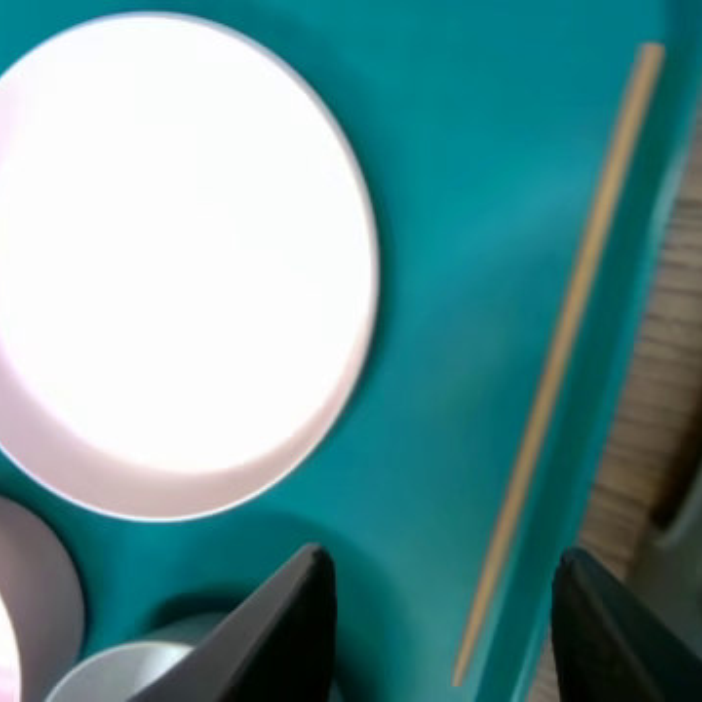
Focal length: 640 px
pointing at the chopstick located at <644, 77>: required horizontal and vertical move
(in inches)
right: 2.7, up: 2.6
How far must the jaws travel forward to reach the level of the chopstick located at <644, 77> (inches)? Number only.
6.3
